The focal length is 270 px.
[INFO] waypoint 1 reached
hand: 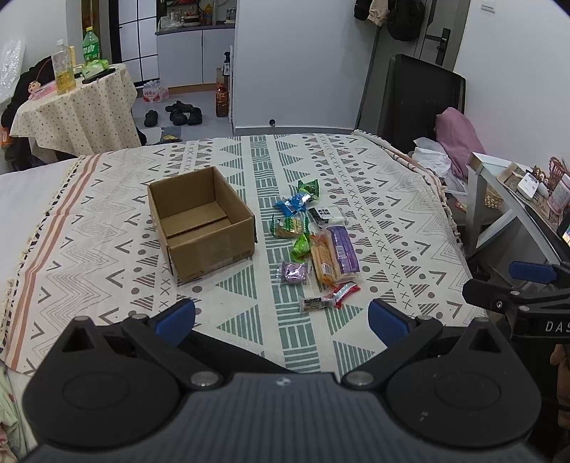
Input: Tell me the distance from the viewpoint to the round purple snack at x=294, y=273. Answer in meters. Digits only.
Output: 0.460
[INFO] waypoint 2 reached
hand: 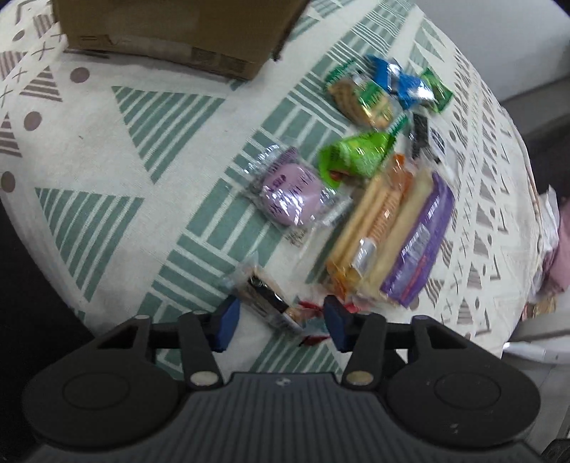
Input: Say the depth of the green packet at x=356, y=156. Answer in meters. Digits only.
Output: 0.155
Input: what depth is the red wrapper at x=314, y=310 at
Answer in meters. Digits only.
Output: 0.160
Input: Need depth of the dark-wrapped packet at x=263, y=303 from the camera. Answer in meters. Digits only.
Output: 0.146
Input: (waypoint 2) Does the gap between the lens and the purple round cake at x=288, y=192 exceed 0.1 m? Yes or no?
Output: yes
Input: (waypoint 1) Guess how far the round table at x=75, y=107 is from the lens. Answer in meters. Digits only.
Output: 0.652
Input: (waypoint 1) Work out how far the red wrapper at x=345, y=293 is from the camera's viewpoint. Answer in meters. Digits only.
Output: 0.447
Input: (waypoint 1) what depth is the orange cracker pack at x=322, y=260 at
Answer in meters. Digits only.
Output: 0.465
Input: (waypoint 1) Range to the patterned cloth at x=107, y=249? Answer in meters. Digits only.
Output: 0.473
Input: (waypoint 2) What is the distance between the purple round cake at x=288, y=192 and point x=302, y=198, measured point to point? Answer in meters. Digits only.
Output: 0.009
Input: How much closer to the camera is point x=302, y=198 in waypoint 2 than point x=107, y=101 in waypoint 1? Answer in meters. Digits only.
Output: 0.603
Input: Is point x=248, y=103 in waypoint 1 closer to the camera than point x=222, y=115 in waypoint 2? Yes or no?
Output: no
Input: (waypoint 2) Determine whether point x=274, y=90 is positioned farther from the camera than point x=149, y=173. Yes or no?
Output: yes
